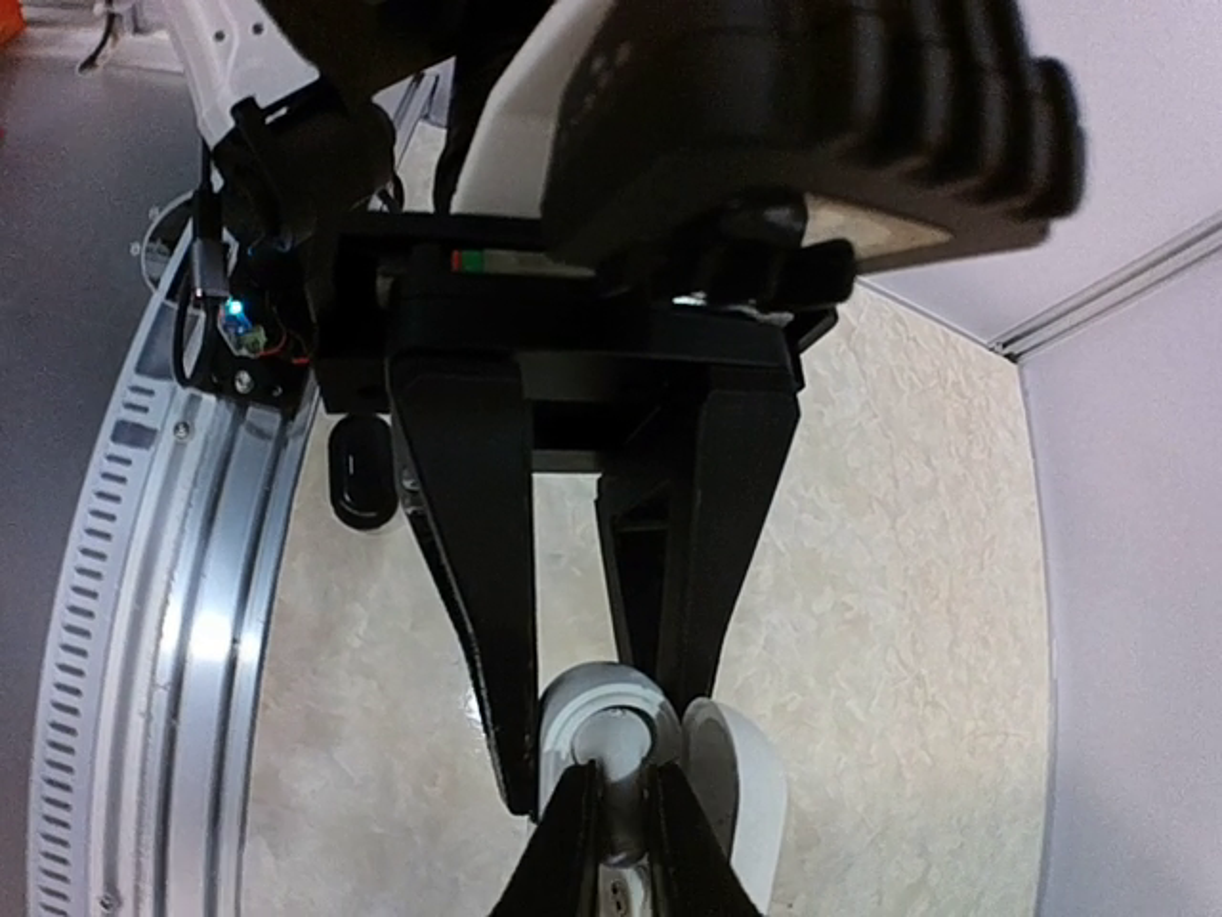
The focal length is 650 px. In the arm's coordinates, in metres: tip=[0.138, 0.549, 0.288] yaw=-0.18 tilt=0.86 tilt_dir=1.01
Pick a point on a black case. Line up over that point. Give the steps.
Black case: pixel (358, 469)
Where the gripper would land: (621, 791)
Error right in the picture ≈ -0.044 m
Error up in the picture ≈ 0.128 m
Picture right, in the arm's axes = (cos(yaw), sin(yaw)) = (cos(-0.18), sin(-0.18)) = (0.984, -0.179)
Picture up, in the arm's axes = (-sin(yaw), cos(yaw)) = (0.179, 0.984)
Move = error right · picture right + error up · picture up = -0.044 · (0.984, -0.179) + 0.128 · (0.179, 0.984) = (-0.020, 0.134) m
New position = tip + move = (0.138, 0.549) + (-0.020, 0.134) = (0.118, 0.683) m
Distance to move = √((-0.020)² + 0.134²) = 0.135 m
Lined up before moving (within 0.02 m)? 0.135 ≥ 0.02, so no
